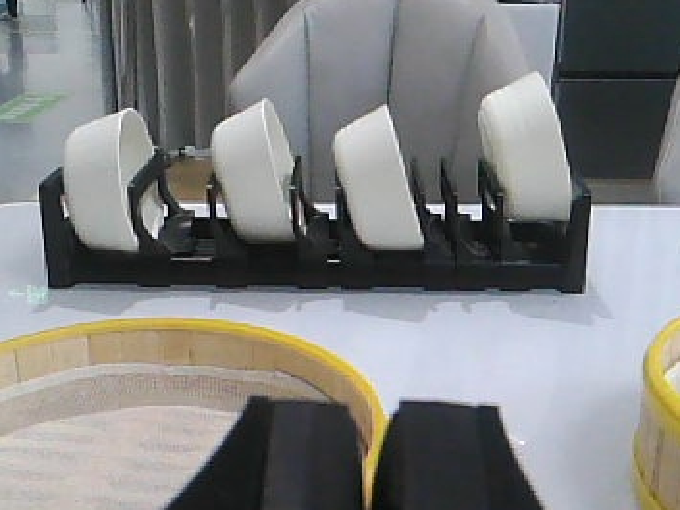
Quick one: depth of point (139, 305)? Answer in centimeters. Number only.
68.3
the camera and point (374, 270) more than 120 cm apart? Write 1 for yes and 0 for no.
0
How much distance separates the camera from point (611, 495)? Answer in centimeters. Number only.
45.9
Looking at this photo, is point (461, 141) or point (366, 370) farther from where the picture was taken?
point (461, 141)
